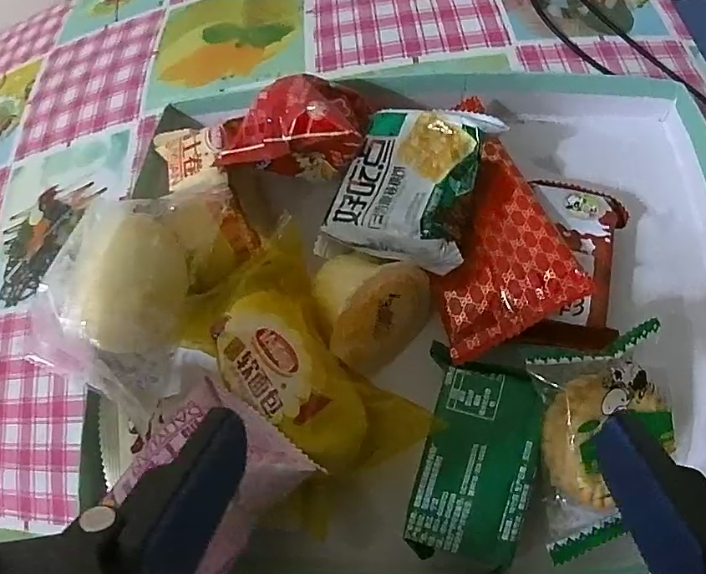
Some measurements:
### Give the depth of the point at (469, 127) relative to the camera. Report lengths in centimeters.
19.4 cm

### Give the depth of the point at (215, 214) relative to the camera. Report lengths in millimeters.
216 mm

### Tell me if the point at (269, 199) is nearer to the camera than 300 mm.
yes

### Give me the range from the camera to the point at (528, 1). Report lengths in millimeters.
291 mm

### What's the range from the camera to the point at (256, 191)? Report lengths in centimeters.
23.9 cm

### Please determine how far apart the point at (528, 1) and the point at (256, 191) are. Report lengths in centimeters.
22.2 cm

